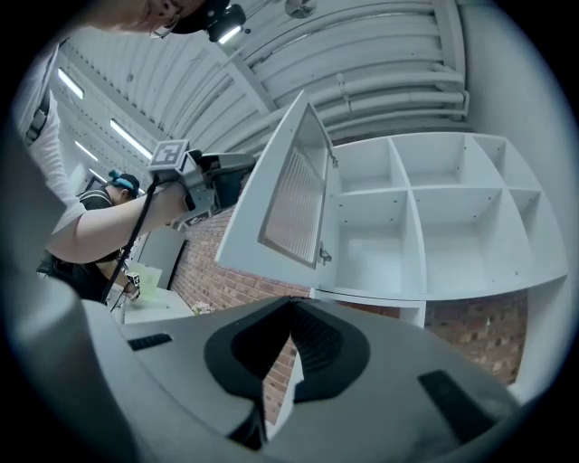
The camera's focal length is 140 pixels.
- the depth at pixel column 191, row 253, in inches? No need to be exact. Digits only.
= 60
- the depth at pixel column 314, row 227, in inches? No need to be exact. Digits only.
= 14
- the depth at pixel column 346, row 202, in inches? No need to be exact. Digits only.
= 19
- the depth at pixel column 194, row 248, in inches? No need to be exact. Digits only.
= 60
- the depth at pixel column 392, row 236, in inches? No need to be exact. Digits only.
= 20
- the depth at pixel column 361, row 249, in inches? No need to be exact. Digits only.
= 22
